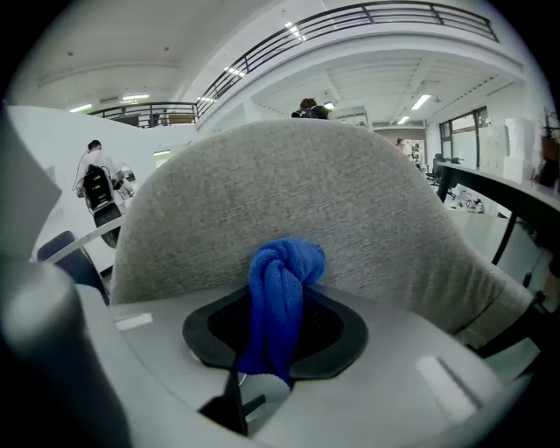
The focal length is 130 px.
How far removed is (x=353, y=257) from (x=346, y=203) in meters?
0.04

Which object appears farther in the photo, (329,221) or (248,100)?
(248,100)

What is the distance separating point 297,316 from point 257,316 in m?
0.03

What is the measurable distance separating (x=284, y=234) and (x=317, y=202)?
0.109ft

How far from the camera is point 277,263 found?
84 mm

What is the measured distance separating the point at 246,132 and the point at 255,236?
8.1 centimetres

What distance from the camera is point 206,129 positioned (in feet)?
10.30

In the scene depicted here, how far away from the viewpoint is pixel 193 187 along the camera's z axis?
0.08 meters

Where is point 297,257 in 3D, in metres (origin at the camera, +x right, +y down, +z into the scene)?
(0.012, 0.026, 0.088)

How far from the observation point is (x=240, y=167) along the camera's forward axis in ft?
0.29

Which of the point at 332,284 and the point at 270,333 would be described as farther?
the point at 332,284

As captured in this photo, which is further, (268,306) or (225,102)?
(225,102)

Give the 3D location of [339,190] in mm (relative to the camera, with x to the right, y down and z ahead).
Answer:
(44, -21, 91)

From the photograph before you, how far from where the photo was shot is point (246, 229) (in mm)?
92

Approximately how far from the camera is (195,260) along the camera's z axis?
0.277 ft

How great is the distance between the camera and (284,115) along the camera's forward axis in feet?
12.00

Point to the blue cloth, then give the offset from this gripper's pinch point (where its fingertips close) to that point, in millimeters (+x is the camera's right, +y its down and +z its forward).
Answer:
(282, 285), offset (8, -11, -29)

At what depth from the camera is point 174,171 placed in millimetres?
79
